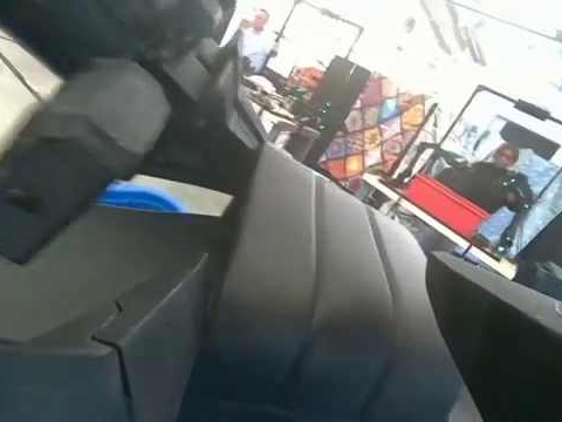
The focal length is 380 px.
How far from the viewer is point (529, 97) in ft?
9.960

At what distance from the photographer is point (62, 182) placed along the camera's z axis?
0.091 metres

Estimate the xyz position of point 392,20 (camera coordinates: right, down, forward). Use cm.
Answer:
(104.1, -177.3, 352.5)

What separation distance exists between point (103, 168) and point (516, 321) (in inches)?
3.70

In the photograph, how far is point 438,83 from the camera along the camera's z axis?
338.4 centimetres

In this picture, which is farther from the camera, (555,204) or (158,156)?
(555,204)

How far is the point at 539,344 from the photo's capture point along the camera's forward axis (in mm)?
67

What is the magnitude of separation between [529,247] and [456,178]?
72.4 cm

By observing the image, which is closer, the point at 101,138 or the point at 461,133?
the point at 101,138

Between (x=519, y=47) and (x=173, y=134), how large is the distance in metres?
3.988

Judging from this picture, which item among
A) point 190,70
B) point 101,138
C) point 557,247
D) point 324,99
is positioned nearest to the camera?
point 101,138

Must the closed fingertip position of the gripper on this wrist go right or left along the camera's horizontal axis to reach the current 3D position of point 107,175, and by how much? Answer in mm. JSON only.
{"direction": "left", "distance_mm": 51}

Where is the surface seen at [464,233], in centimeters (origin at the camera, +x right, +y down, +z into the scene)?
(125.0, 15.6, 259.4)

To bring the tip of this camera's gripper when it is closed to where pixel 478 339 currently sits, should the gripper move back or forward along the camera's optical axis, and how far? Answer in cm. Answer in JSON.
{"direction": "back", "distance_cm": 2.5}

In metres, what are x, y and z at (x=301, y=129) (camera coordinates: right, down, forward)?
(0.182, -0.729, 3.400)

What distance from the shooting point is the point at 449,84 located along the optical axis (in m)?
3.346

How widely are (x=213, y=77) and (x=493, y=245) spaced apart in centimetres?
308.1

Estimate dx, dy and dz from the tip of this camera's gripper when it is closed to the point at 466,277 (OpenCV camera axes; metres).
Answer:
(0.034, -0.003, -0.022)

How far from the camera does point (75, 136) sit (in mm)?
84

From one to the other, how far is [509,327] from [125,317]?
0.246ft

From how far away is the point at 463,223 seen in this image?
2.599 meters

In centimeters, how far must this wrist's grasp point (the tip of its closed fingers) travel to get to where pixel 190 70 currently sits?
8.7

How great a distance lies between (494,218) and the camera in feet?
9.329

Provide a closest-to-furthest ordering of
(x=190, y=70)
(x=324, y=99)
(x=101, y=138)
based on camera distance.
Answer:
(x=101, y=138) < (x=190, y=70) < (x=324, y=99)

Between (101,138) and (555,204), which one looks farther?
(555,204)

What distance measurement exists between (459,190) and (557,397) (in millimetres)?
3213

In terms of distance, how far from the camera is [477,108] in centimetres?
312.6
